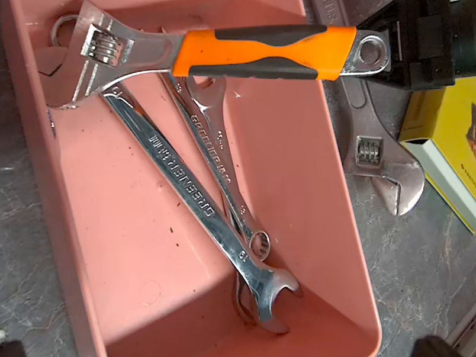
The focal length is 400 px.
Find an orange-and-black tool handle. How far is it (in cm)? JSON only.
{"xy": [304, 52], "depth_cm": 21.9}
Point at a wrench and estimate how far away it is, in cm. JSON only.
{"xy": [375, 158], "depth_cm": 36.3}
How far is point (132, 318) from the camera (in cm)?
23.6
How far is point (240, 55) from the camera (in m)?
0.217
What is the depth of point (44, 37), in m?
0.226
